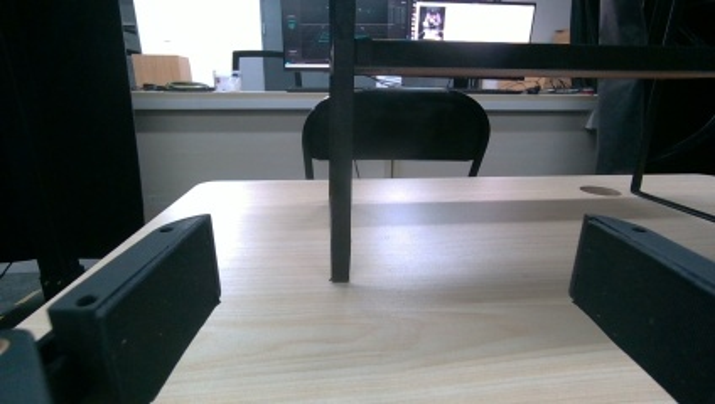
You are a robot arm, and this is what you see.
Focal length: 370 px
Q1. How far is point 34,116 from me, looking through this camera?
1: 0.659 meters
2: 1.651 meters
3: 1.043 meters
4: 0.417 meters
A1. 3

Q2. Depth reading at point 567,152?
1: 0.361 meters
2: 1.650 meters
3: 0.772 meters
A2. 2

Q3. Is the camera more than 0.6 meters away from point 661,63?
1: No
2: Yes
A3. 1

Q4. Camera-to-point 59,184 range?
1: 2.244 meters
2: 4.544 meters
3: 1.108 meters
A4. 3

